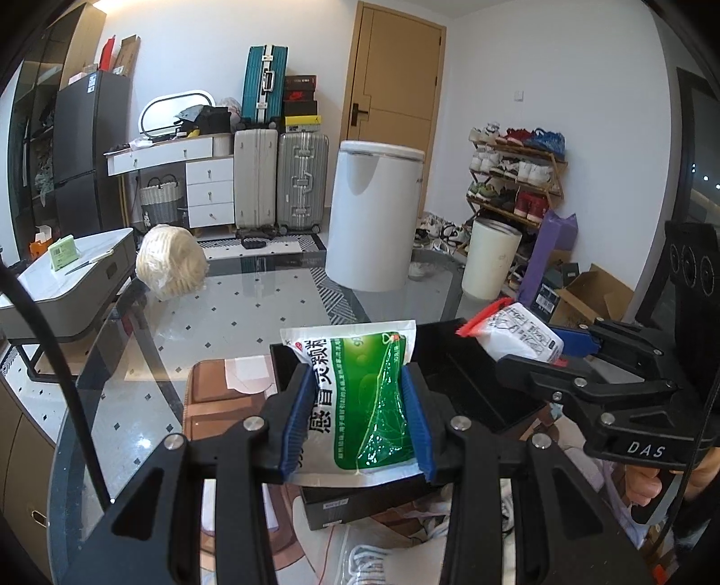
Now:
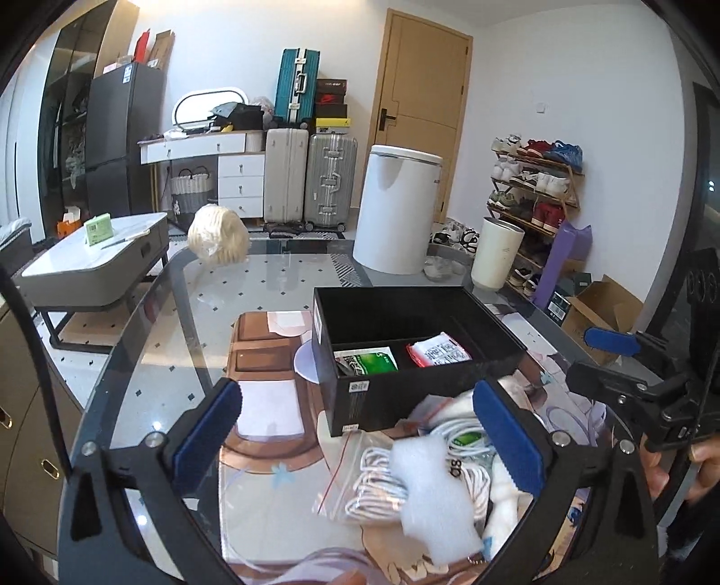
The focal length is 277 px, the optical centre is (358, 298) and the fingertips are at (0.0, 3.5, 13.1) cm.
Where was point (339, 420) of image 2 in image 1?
[318, 521]
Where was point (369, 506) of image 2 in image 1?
out of view
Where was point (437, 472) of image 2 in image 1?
out of view
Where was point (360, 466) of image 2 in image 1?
[348, 570]
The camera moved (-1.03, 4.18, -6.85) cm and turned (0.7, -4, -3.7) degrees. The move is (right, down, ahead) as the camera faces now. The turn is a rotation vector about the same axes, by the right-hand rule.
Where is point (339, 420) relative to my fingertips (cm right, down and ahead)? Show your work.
Match in image 1: (318, 521)
Lens distortion: too large to triangulate
Depth by eye ≈ 19.0 cm
Right of the camera ≈ -1.4 cm
Down from the camera ≈ 9.0 cm
From the fingertips = (right, down, depth) - fingertips = (-1.4, 9.0, 19.0) - (0.0, 3.5, 13.1) = (-1.4, 5.5, 5.9) cm
Between the fingers? no
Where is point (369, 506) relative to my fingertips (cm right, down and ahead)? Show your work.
Match in image 1: out of view, so can't triangulate
Depth by eye ≈ 13.9 cm
Right of the camera ≈ 0.7 cm
Down from the camera ≈ 13.2 cm
From the fingertips = (right, down, depth) - fingertips = (0.7, 13.2, 13.9) - (0.0, 3.5, 13.1) = (0.7, 9.7, 0.8) cm
Between the fingers? no
